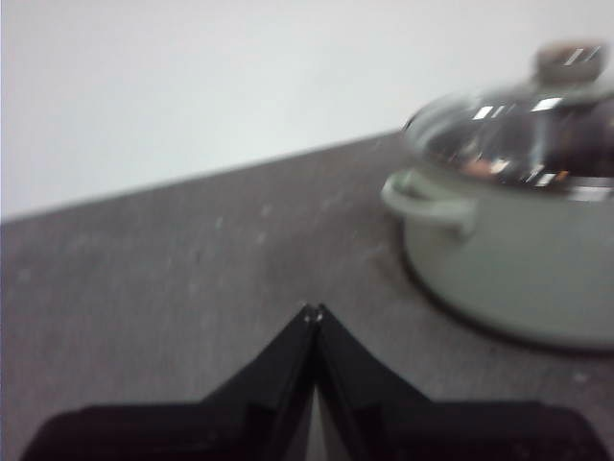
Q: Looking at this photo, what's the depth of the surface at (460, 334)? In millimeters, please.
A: The z-distance from the camera to the surface at (460, 334) is 343 millimeters.
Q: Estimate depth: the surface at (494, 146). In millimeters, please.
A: The surface at (494, 146) appears at a camera distance of 423 millimeters.
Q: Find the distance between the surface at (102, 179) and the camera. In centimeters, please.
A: From where the picture was taken, the surface at (102, 179) is about 70.9 centimeters away.
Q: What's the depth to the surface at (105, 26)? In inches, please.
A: Along the camera's viewing axis, the surface at (105, 26) is 24.3 inches out.
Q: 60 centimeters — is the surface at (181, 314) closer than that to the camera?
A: yes
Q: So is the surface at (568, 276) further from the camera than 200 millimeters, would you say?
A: yes
